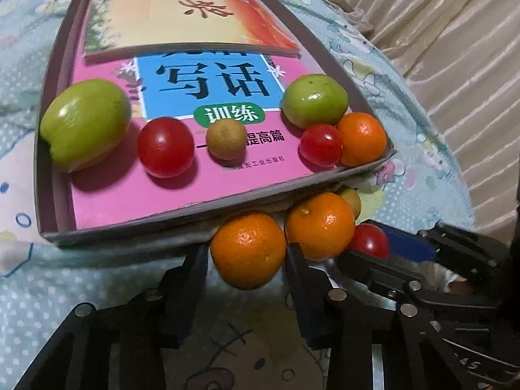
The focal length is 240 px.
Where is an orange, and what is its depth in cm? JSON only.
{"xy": [247, 248], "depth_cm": 10.3}
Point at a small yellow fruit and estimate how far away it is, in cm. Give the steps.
Pixel: (225, 138)
Endpoints: (226, 119), (226, 160)
Apparent span = 160 − 119 = 41 px
Physical span ≈ 2.2 cm
Depth = focal length × physical span / apparent span = 240 × 2.2 / 41 = 12.9 cm
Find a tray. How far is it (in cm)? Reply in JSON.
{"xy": [66, 200], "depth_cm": 9.2}
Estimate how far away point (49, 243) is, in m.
0.07
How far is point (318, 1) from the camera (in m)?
0.38
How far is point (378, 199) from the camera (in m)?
0.19
